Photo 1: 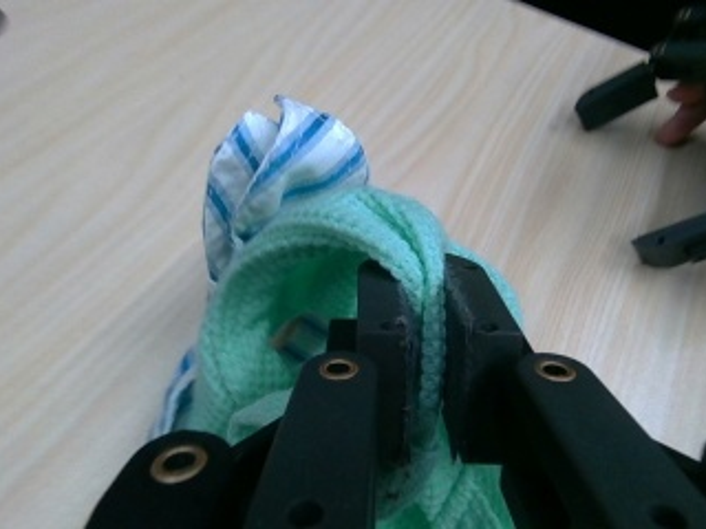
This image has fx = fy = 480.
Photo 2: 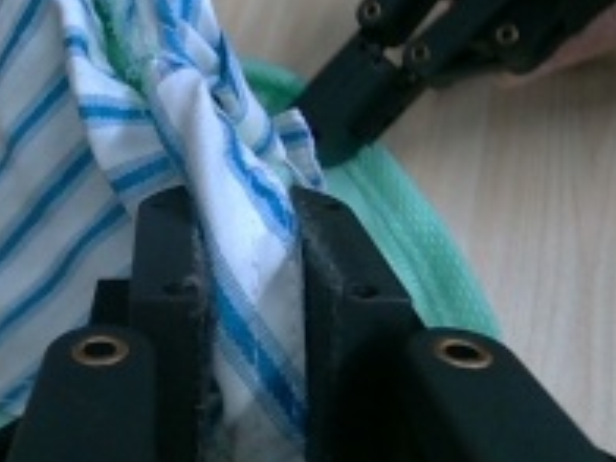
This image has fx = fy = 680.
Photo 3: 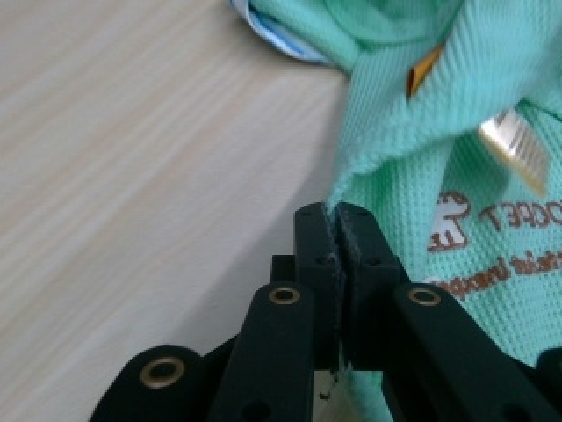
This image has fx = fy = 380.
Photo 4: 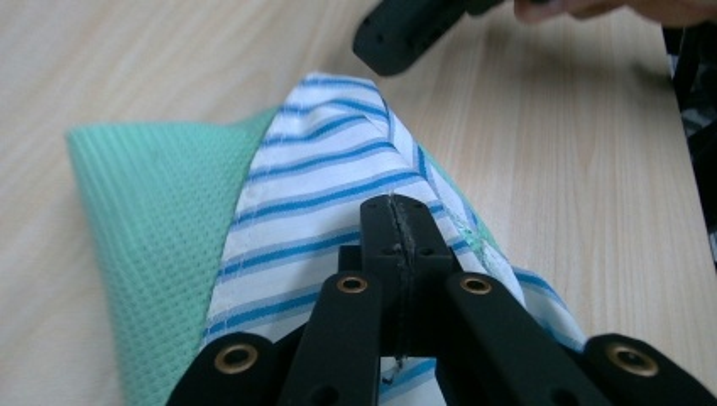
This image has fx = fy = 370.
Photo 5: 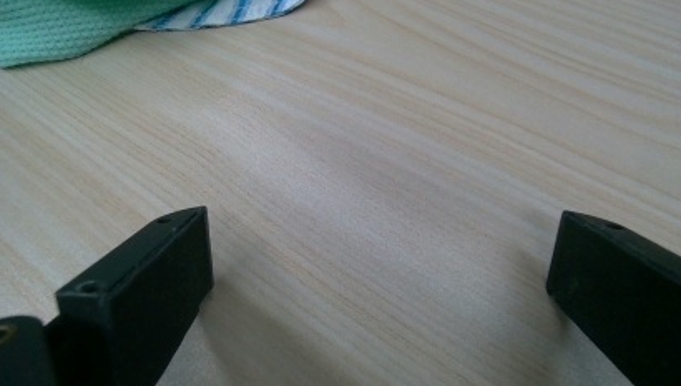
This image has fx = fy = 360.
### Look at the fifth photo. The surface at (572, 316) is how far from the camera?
approximately 3.1 inches

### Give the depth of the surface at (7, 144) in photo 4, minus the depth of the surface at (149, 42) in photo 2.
1.2 inches

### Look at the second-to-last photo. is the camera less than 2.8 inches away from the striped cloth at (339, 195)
no

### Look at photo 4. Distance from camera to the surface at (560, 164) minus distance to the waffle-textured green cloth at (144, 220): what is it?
approximately 3.1 inches

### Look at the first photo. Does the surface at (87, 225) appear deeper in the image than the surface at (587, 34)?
no

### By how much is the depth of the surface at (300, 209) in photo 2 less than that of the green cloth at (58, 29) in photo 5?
1.5 inches

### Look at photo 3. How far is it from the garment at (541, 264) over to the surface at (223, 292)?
approximately 3.9 inches

